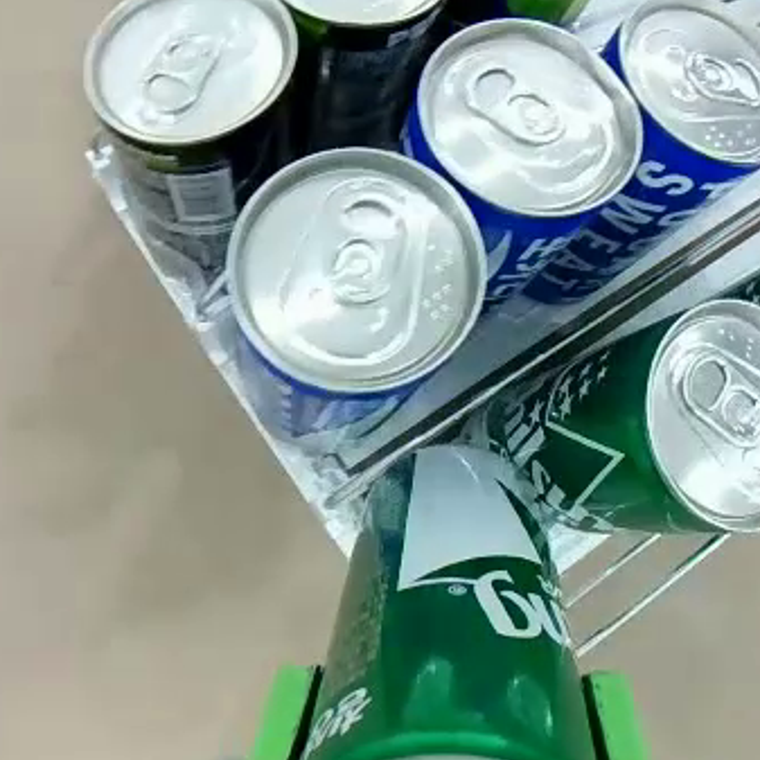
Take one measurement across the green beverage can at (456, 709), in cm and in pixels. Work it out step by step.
Physical span ~ 4.1 cm
Endpoints: (314, 709), (585, 709)
Span in pixels = 585 - 314 = 271 px
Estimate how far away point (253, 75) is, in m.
0.173
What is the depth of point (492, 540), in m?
0.153
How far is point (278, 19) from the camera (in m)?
0.175
